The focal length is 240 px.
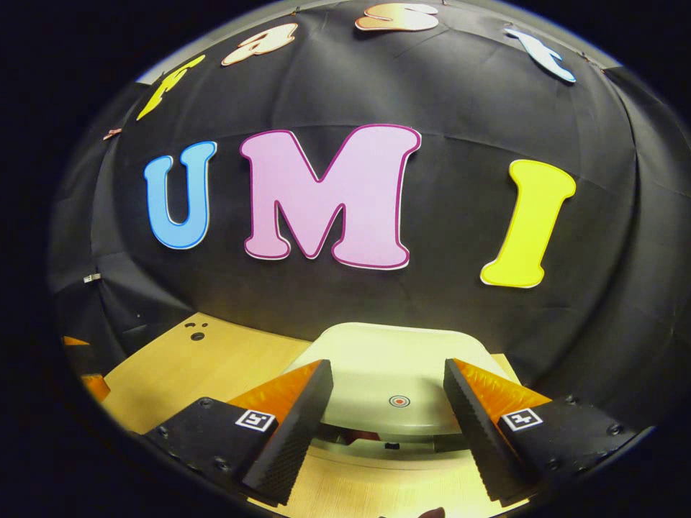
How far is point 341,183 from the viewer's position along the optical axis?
38.1 cm

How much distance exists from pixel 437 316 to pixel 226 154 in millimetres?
616

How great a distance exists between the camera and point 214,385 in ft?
1.39

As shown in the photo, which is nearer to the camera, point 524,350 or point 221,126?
point 221,126

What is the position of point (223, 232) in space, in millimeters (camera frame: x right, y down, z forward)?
(-286, -72, 479)

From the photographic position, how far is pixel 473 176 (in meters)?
0.32

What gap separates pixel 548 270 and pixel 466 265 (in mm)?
202

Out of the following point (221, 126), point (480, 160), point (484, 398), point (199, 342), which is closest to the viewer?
point (484, 398)

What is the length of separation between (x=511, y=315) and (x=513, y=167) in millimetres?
376

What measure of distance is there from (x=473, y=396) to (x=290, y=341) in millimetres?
651

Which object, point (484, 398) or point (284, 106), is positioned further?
point (284, 106)

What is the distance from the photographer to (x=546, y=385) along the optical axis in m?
0.41

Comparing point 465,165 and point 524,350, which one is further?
point 524,350

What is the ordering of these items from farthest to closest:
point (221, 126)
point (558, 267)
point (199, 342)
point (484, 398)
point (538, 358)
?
point (199, 342) → point (538, 358) → point (221, 126) → point (558, 267) → point (484, 398)

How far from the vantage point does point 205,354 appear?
0.54 metres

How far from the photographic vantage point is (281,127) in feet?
1.19

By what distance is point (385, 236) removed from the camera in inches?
15.89

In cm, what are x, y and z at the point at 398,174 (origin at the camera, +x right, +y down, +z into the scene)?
(8.2, -16.0, 35.3)

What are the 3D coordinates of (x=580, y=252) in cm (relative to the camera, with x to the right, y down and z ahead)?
(51.0, -2.5, 30.8)

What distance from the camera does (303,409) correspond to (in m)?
0.08

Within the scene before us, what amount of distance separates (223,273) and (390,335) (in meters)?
0.48

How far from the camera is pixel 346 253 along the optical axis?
436mm

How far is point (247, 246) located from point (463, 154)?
0.47 m
